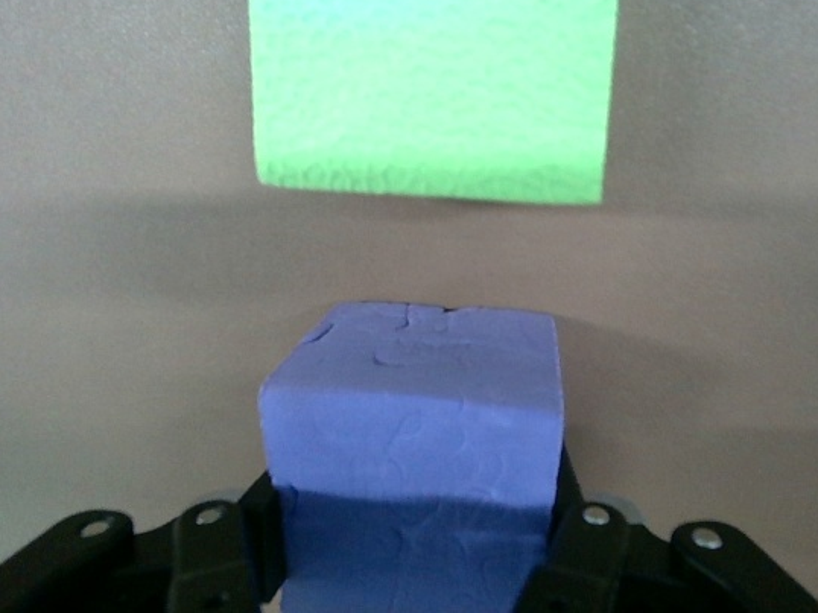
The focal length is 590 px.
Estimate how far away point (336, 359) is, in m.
0.124
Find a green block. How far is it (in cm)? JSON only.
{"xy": [435, 19], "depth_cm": 9.6}
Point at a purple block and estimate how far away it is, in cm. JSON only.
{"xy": [411, 419], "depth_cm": 11.0}
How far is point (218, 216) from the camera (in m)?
0.169
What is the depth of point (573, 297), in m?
0.162
